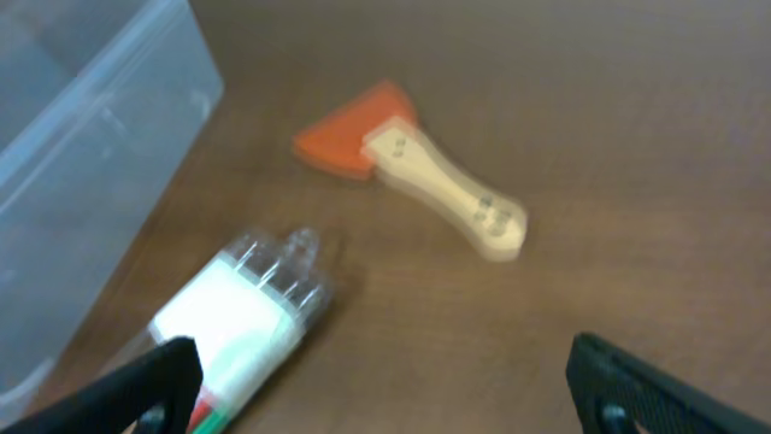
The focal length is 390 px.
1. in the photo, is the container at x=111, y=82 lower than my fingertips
No.
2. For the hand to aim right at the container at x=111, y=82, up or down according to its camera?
Up.
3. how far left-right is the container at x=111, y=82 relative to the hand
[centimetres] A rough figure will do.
Left by 17 centimetres.
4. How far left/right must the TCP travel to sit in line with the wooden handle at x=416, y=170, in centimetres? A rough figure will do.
Right by 2 centimetres.
